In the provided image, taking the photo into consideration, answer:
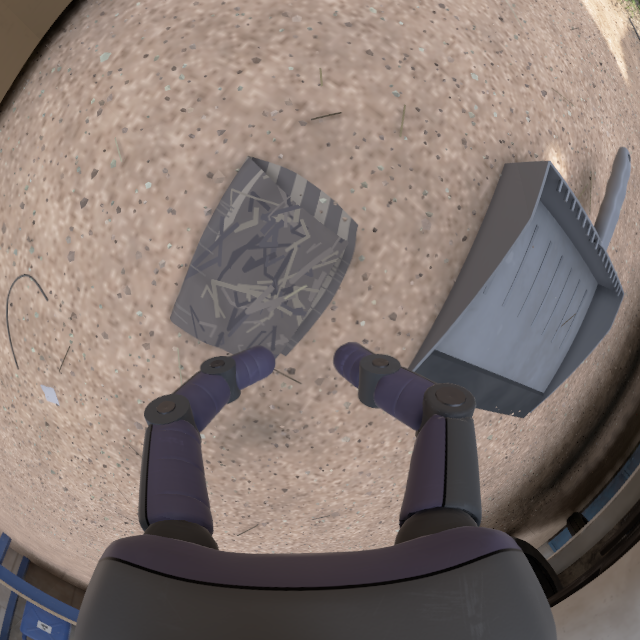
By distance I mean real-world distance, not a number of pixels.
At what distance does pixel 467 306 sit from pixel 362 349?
0.103 meters

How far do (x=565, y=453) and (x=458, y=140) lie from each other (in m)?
0.723

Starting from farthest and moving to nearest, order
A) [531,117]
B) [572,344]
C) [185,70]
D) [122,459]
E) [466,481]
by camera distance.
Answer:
1. [572,344]
2. [122,459]
3. [531,117]
4. [185,70]
5. [466,481]

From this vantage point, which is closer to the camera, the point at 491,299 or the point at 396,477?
the point at 491,299

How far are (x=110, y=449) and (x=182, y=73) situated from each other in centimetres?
33.6

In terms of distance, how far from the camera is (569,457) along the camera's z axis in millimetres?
454

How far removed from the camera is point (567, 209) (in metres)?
0.157

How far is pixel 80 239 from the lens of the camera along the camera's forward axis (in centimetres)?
13.9

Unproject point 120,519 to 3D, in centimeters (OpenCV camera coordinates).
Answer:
(-30.1, 30.1, 26.3)

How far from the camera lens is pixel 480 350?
0.224 meters

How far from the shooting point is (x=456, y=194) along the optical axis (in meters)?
0.172

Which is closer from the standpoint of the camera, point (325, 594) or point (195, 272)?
point (325, 594)

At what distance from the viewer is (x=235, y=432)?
0.718 feet

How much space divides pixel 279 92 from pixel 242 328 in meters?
0.159

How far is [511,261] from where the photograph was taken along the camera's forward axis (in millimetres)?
196

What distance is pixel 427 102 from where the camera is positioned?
14.3cm

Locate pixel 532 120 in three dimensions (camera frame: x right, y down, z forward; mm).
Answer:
(193, -181, 151)

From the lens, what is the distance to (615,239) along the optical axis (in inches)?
8.58

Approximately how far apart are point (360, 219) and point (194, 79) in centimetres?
14.8

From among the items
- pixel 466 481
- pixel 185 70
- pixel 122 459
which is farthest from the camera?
pixel 122 459

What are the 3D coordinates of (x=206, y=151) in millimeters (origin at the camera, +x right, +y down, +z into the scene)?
(-69, -103, 138)

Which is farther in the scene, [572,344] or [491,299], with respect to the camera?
[572,344]

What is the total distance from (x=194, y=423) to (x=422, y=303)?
17.4 cm
